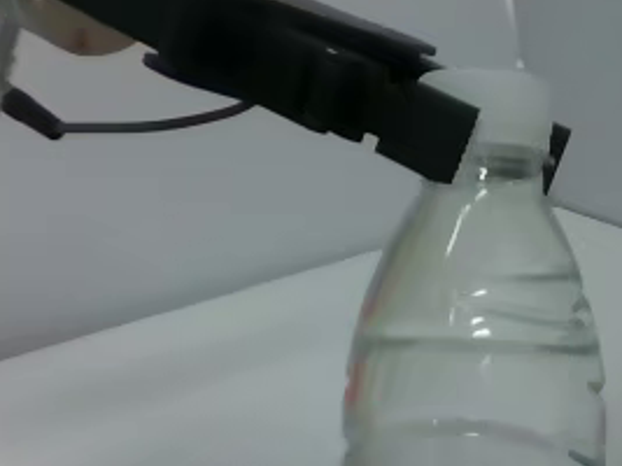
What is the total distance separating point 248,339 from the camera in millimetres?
823

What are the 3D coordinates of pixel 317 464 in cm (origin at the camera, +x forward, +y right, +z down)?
(63.4, 0.3, 10.4)

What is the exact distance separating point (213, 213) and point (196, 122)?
2.45 inches

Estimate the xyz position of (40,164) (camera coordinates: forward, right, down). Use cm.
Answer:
(86.8, -15.9, -4.1)

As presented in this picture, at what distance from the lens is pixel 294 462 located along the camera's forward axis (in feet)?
2.107

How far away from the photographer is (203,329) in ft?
2.819

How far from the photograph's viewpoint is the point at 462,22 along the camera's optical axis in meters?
0.938

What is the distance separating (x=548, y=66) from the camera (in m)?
0.921

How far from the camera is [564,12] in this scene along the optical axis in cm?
88.0

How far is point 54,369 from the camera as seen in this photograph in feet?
2.759

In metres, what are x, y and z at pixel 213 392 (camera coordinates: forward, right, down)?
(0.750, -0.051, 0.084)

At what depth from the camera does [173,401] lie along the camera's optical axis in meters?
0.750

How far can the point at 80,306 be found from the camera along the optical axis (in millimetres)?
895
